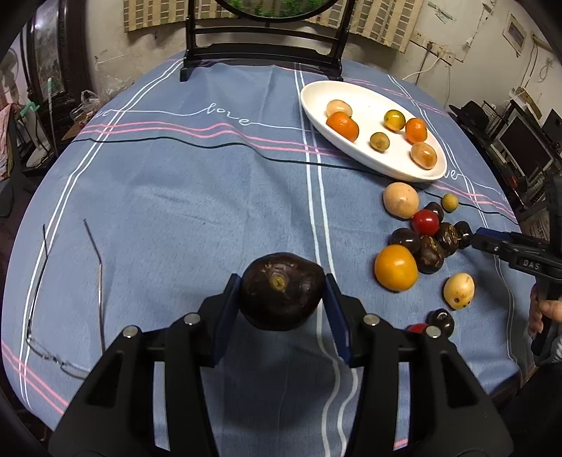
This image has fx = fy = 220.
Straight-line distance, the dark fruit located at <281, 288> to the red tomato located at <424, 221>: 18.6 cm.
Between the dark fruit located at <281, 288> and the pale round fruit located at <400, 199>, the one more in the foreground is the dark fruit.
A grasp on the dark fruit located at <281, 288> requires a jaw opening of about 4.2 cm.
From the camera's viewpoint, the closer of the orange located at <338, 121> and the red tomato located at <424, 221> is the red tomato.
